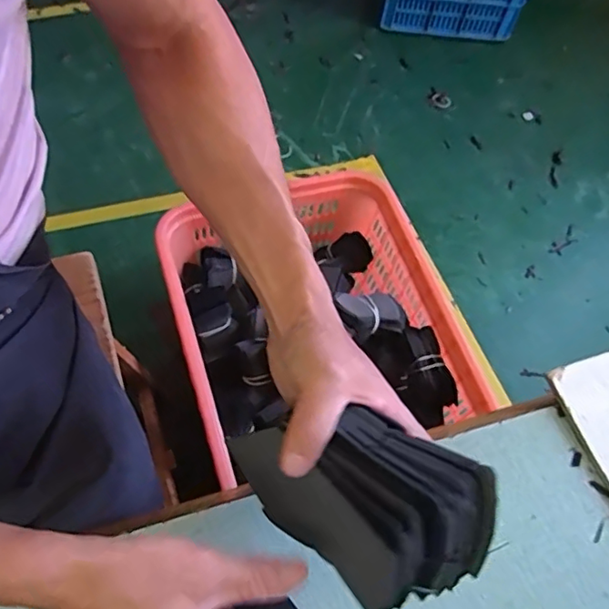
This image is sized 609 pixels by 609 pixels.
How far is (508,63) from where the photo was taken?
205.5 centimetres

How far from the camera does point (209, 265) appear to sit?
119.1 centimetres

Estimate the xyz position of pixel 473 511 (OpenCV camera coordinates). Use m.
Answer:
(0.085, 0.107, 0.293)

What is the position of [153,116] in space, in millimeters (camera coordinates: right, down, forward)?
(-107, -129, 398)

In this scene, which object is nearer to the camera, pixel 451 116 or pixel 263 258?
pixel 263 258

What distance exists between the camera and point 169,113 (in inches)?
15.17

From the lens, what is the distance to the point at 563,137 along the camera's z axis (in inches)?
75.06

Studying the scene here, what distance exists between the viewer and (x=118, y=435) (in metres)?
0.453

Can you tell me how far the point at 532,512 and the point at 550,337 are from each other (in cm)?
114.4

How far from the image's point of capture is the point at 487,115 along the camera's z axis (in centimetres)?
194.1

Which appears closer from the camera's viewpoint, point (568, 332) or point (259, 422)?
point (259, 422)

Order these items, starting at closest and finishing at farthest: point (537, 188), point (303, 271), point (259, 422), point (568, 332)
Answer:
point (303, 271) < point (259, 422) < point (568, 332) < point (537, 188)

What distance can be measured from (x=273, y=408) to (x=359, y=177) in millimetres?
560

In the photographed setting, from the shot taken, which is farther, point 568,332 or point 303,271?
point 568,332

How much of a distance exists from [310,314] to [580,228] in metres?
1.539

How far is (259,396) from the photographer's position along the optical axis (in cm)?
99.6

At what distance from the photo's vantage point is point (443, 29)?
6.824ft

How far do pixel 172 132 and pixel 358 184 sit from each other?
0.894 meters

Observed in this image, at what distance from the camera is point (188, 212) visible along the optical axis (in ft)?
3.694

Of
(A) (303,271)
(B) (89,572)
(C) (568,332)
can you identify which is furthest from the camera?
(C) (568,332)

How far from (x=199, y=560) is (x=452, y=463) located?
5.61 inches

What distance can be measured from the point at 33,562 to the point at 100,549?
0.108 ft

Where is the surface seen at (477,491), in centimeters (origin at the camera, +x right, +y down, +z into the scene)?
(8.6, 9.7, 29.3)
